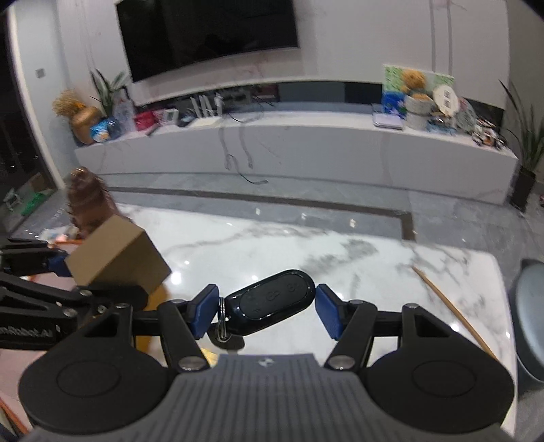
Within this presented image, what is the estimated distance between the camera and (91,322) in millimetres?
68

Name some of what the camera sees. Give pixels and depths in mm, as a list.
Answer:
- thin wooden stick [453,310]: 273 mm
- glossy black car key fob [272,302]: 138 mm

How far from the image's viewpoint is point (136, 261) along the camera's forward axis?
0.145m

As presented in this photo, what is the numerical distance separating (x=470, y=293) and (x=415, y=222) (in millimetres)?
791

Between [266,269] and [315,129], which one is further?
[315,129]

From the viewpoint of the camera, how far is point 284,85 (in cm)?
131.5

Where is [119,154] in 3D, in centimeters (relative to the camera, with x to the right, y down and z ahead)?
(-118.0, -59.6, 172.0)

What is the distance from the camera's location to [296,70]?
1.199 metres

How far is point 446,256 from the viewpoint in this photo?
0.349 m

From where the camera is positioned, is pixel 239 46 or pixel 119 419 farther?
pixel 239 46

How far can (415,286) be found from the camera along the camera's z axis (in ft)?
1.054

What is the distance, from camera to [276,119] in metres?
1.282

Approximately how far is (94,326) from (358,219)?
1092mm

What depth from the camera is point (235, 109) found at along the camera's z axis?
1.437 meters

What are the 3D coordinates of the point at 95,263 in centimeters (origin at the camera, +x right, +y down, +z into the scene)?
(-10.6, 2.1, 13.0)

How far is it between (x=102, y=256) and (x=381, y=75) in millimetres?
1415

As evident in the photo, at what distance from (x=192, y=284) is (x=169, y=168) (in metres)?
1.456

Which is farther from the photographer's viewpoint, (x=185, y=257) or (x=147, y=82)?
(x=147, y=82)
